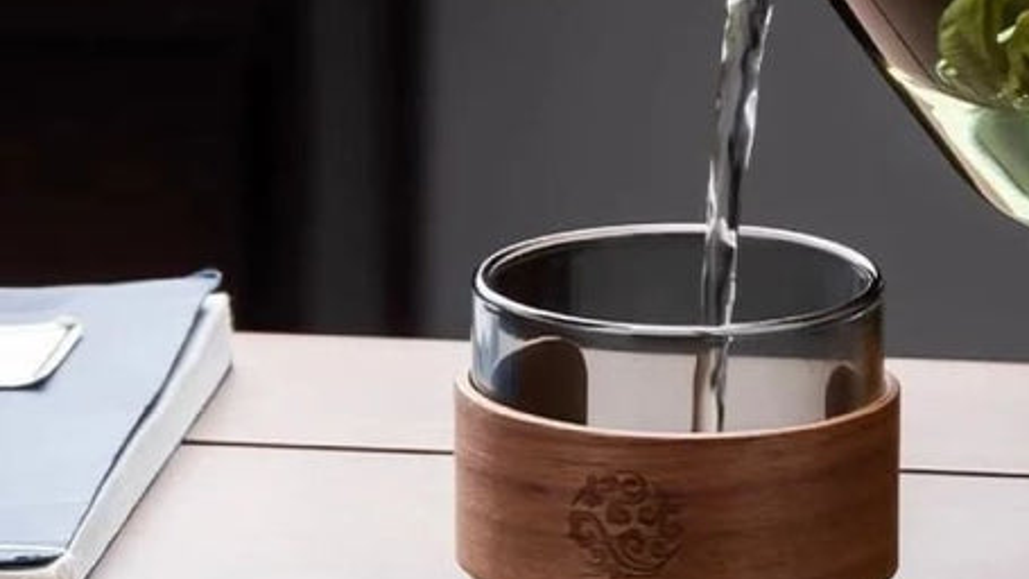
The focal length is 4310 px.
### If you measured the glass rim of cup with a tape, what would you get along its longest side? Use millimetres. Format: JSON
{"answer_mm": 70}

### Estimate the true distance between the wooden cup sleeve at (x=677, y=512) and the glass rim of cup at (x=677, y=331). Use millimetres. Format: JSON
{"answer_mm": 30}

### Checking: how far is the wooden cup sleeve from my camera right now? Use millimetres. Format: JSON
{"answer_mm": 713}

